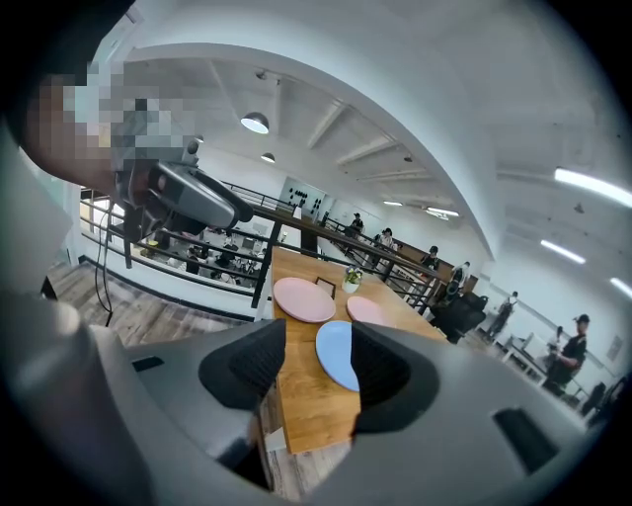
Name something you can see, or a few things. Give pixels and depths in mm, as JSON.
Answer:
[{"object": "pink plates", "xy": [304, 298], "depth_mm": 561}, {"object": "blue plate", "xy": [336, 355], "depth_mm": 359}]

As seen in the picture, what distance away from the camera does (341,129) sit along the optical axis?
3388 millimetres

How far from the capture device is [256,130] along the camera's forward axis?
2.096m

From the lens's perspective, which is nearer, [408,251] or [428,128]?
[428,128]

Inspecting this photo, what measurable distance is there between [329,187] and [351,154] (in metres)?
1.670

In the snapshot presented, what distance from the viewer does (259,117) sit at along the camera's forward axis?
1773 mm

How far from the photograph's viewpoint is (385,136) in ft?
8.881

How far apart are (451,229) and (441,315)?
4522 mm

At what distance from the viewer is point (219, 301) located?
3.702 feet

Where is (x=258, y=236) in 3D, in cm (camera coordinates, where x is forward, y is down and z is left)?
(108.9, -10.6, 45.6)

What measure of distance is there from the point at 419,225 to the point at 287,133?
6088mm

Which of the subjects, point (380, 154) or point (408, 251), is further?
point (408, 251)

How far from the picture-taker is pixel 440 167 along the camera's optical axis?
123.0 cm

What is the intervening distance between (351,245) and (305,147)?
534.3 cm

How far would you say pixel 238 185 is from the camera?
5.034 m

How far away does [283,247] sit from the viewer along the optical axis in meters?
1.147

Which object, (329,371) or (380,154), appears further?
(380,154)

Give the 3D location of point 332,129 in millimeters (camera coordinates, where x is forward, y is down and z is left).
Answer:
(3524, -3411, -406)
